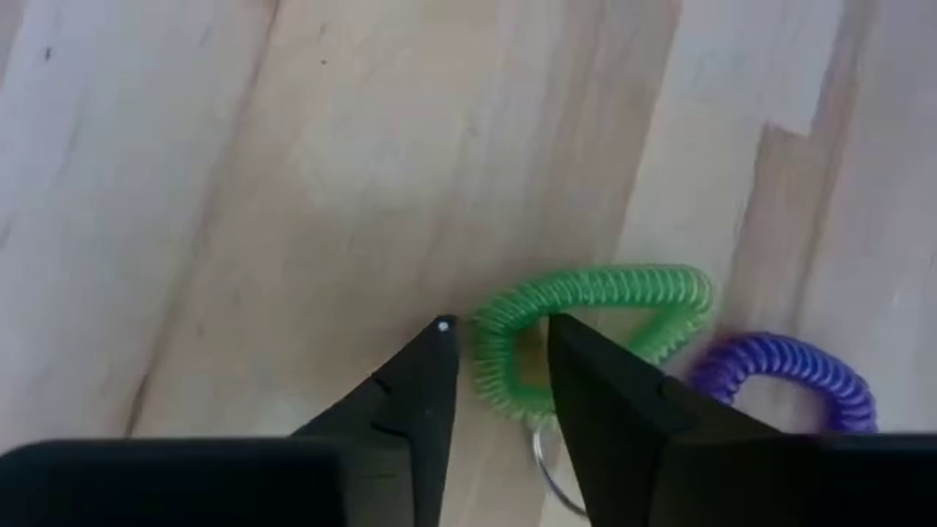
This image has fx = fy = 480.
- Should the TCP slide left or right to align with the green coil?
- Right
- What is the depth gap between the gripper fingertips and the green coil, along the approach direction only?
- About 0.8 cm
